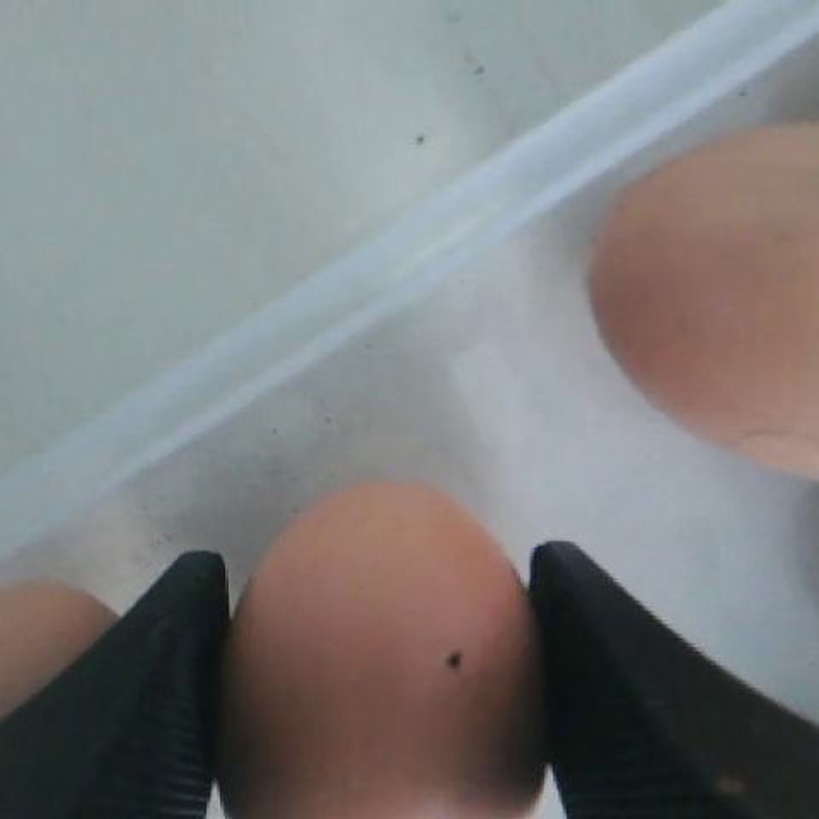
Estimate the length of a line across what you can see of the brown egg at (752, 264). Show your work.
True size ≈ 3.7 cm
Edges: (752, 132), (752, 456)
Size in the image = 456 − 132 = 324 px
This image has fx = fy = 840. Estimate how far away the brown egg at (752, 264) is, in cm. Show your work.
Distance from the camera = focal length × true size ÷ size in the image = 840 × 3.7 ÷ 324 = 9.6 cm
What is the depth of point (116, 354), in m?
0.134
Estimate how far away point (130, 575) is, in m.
0.138
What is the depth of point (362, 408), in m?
0.135
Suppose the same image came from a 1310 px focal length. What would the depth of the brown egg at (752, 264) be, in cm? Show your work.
Distance from the camera = focal length × true size ÷ size in the image = 1310 × 3.7 ÷ 324 = 15.0 cm
